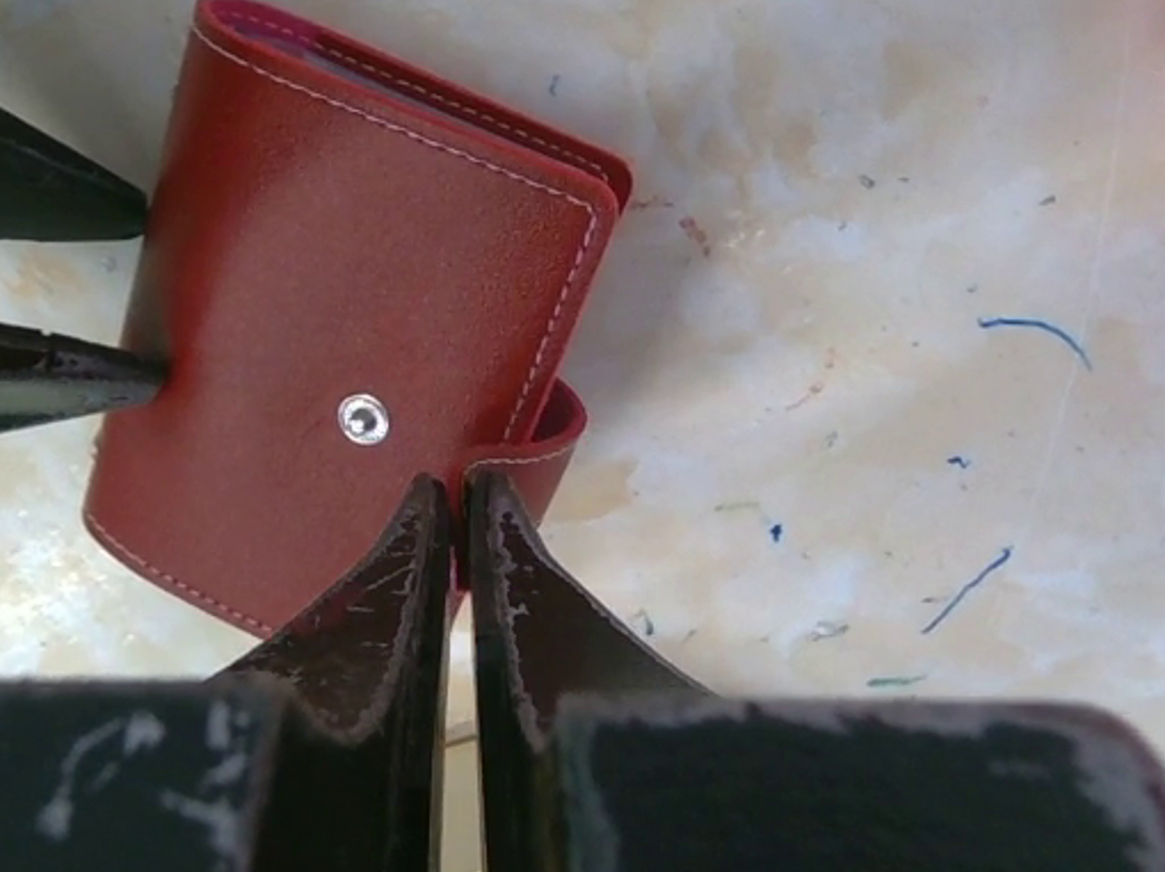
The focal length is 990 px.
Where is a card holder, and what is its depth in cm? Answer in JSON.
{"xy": [380, 218], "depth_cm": 14.6}
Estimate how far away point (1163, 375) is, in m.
0.169
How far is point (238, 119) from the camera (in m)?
0.147
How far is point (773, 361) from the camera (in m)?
0.178
